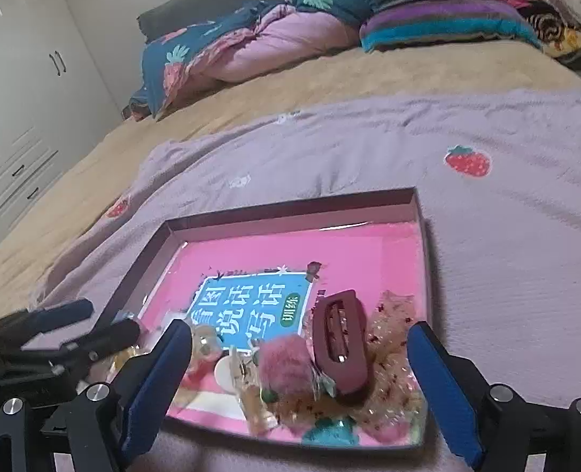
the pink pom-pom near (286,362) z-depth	176 millimeters
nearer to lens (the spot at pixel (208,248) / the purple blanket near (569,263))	the purple blanket near (569,263)
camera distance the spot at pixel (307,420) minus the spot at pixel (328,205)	-145 millimeters
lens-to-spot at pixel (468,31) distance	788 millimeters
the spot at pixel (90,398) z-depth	71 millimeters
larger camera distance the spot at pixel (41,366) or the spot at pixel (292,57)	the spot at pixel (292,57)
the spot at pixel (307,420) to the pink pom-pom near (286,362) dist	47 millimeters
